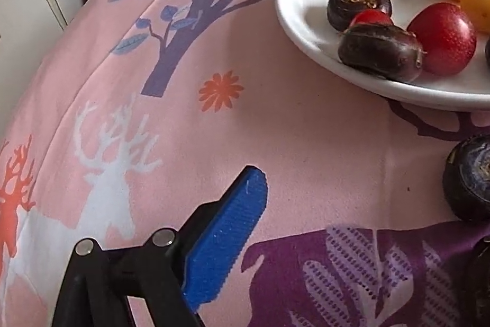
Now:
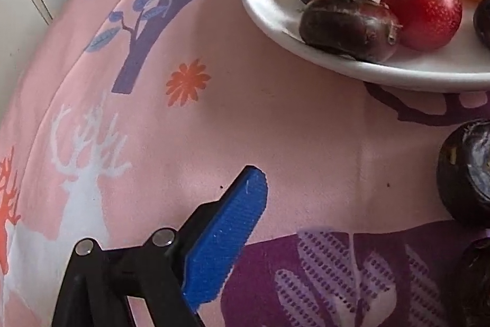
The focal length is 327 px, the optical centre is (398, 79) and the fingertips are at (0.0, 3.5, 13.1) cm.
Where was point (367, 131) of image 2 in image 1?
[390, 142]
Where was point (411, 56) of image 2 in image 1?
[432, 79]
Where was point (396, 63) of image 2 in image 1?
[420, 83]
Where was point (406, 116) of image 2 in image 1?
[425, 132]
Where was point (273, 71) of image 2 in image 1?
[305, 86]
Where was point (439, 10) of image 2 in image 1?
[458, 40]
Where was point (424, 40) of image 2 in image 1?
[443, 65]
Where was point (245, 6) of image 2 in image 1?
[282, 25]
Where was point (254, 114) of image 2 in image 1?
[287, 123]
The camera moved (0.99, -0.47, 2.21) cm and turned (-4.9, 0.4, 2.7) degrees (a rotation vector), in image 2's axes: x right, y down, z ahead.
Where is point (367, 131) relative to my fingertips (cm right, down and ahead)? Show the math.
In image 1: (390, 142)
Lens distortion: small
Corrected for the turn = (390, 142) rotated by (4.9, -0.4, -2.7) degrees = (390, 114)
Parallax in x = 390 − 367 = 23 px
Pixels from centre = 390 − 398 = -8 px
Depth = (focal length × move right − pixels from centre × move ahead) ÷ parallax = (327 × 0.99 − (-8) × 2.21) ÷ 23 = (323.73 − (-17.68)) ÷ 23 = 341.41 ÷ 23 = 14.8 cm
Right of the camera = (x − centre x) × depth ÷ focal length = (367 − 398) × 14.8 ÷ 327 = -1.4 cm
Down from the camera = (y − centre y) × depth ÷ focal length = (131 − 79) × 14.8 ÷ 327 = 2.4 cm
Offset = (right, down, depth) − fingertips = (-1.4, 2.4, 14.8) − (0.0, 3.5, 13.1) = (-1.4, -1.1, 1.7) cm
If I closed now, would that point be between the fingertips? no
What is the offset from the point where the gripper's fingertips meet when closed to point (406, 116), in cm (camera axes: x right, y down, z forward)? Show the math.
In image 1: (425, 132)
Lens distortion: small
Corrected for the turn = (425, 132) rotated by (4.9, -0.4, -2.7) degrees = (424, 102)
Parallax in x = 424 − 406 = 18 px
Pixels from centre = 424 − 398 = 26 px
Depth = (focal length × move right − pixels from centre × move ahead) ÷ parallax = (327 × 0.99 − 26 × 2.21) ÷ 18 = (323.73 − 57.46) ÷ 18 = 266.27 ÷ 18 = 14.8 cm
Right of the camera = (x − centre x) × depth ÷ focal length = (406 − 398) × 14.8 ÷ 327 = 0.4 cm
Down from the camera = (y − centre y) × depth ÷ focal length = (116 − 79) × 14.8 ÷ 327 = 1.7 cm
Offset = (right, down, depth) − fingertips = (0.4, 1.7, 14.8) − (0.0, 3.5, 13.1) = (0.4, -1.8, 1.7) cm
If I closed now, would that point be between the fingertips? no
